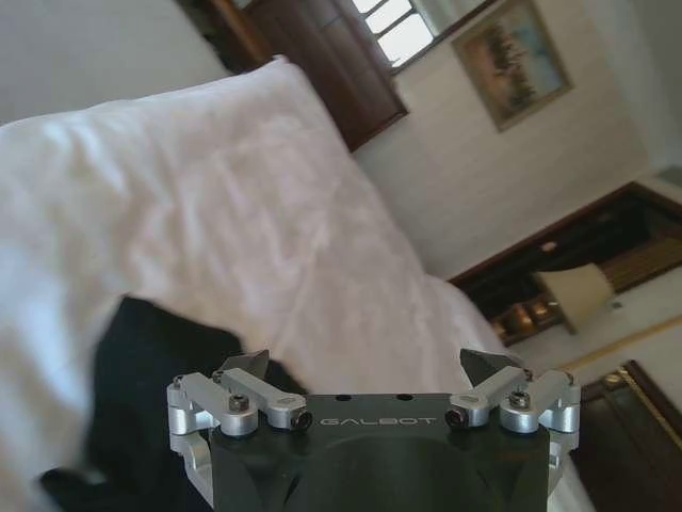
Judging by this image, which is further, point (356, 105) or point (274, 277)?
point (356, 105)

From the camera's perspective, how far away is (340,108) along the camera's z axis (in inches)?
111.96

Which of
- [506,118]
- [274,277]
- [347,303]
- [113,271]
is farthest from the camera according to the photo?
[506,118]

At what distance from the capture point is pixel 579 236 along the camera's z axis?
3.476 meters

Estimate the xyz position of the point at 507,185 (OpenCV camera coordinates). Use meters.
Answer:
(1.371, -0.637, 3.478)

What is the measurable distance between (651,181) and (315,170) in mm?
3364

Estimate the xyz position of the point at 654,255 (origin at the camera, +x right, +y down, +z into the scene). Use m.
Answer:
(1.967, -0.040, 2.625)

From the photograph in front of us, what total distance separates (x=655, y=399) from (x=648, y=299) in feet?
2.441

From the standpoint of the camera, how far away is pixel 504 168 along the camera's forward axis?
341.6 centimetres

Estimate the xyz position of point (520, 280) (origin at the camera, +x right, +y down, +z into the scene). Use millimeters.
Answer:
(1541, 158, 3631)

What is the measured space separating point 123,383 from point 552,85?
3.608 metres

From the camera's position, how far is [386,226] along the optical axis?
1338mm

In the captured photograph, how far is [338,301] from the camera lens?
670 mm

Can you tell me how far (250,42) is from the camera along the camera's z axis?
4.657ft

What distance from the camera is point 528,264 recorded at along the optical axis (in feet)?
11.798

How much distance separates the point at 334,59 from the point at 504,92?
1357mm

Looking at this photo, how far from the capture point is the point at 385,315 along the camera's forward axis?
0.856 meters

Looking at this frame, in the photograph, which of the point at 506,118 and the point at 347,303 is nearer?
the point at 347,303

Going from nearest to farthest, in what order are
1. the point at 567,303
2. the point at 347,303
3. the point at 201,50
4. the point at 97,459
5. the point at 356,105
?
the point at 97,459 → the point at 347,303 → the point at 201,50 → the point at 567,303 → the point at 356,105

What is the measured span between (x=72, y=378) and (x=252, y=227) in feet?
1.064

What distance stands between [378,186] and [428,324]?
2552mm

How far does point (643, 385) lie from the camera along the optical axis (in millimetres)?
2001

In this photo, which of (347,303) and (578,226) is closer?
(347,303)
